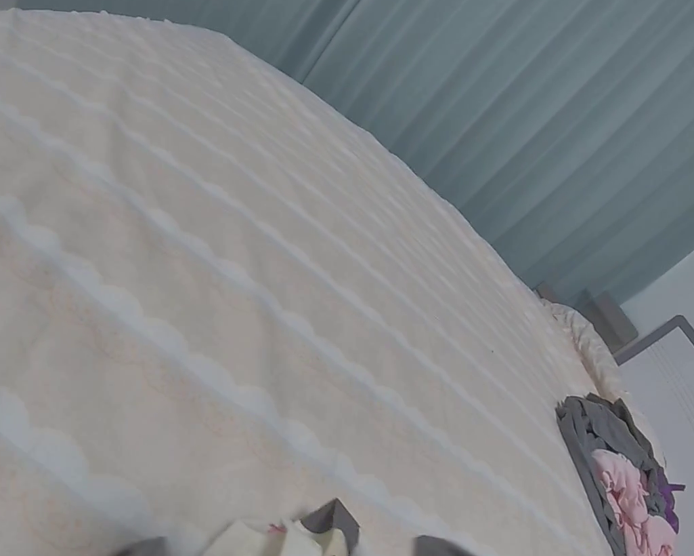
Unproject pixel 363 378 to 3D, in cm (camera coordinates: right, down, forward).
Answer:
(1.2, 6.8, 23.8)

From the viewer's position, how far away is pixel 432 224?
75.6 centimetres

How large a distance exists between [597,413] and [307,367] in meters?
0.624

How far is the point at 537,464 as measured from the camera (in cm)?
34.5

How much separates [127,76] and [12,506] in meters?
0.461

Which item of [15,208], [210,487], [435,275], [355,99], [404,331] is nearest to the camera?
[210,487]

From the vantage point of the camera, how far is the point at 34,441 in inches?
3.33

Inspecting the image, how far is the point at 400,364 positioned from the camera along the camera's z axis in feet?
0.931

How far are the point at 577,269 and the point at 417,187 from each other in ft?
3.686

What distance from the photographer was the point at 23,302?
0.380 ft

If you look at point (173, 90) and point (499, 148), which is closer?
point (173, 90)

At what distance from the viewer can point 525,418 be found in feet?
1.338

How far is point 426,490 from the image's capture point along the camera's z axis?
20.0 centimetres

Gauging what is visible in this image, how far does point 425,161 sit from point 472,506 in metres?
1.369

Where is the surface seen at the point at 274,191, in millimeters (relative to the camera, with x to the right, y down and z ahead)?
(-71, -89, 357)

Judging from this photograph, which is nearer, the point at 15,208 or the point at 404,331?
the point at 15,208

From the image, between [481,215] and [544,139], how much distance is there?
0.400 meters

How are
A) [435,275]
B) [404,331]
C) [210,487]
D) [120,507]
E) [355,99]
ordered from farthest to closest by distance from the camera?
[355,99]
[435,275]
[404,331]
[210,487]
[120,507]

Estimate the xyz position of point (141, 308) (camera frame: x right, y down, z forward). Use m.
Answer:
(-0.102, 0.012, 0.158)

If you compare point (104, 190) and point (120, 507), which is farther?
point (104, 190)

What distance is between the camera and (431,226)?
73.2cm

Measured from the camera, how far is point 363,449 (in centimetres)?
19.1

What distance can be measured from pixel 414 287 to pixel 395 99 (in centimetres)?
114.7
